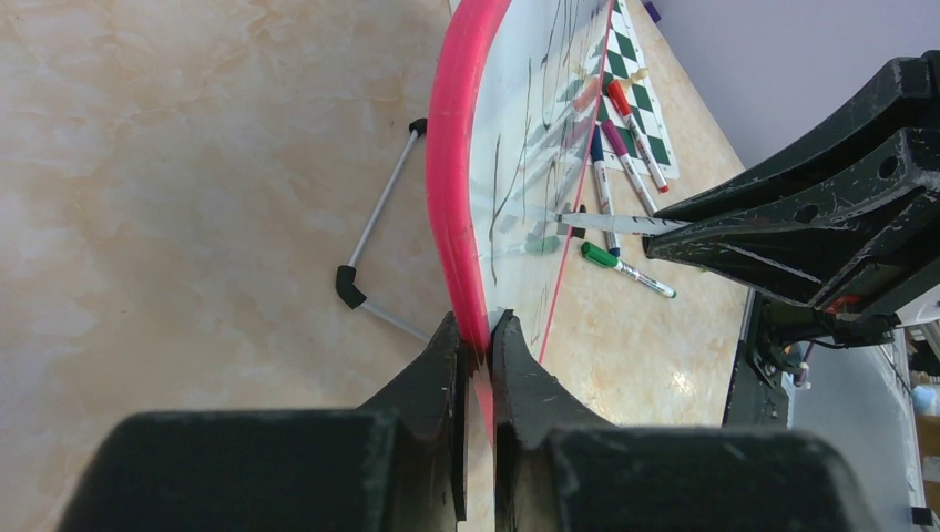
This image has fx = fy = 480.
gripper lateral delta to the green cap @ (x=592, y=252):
0.102 metres to the right
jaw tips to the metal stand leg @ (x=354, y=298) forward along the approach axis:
0.084 metres
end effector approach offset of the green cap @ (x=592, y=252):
0.207 metres
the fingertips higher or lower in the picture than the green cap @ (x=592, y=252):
lower
